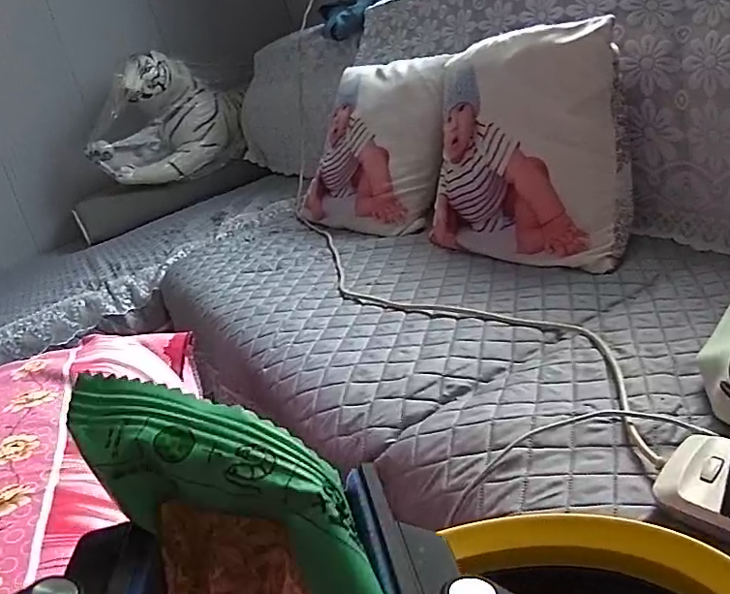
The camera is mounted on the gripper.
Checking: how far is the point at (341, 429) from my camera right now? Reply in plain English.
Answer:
The camera is separated from the point at (341, 429) by 23.9 in.
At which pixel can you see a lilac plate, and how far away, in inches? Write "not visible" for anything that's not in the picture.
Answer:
not visible
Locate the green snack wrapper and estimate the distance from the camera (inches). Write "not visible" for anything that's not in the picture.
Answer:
(237, 523), 3.4 in
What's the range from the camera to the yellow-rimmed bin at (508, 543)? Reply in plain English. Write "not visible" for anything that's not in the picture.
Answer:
The depth of the yellow-rimmed bin at (508, 543) is 11.0 in.
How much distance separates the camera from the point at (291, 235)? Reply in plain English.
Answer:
Measured from the camera, the point at (291, 235) is 51.5 in away.
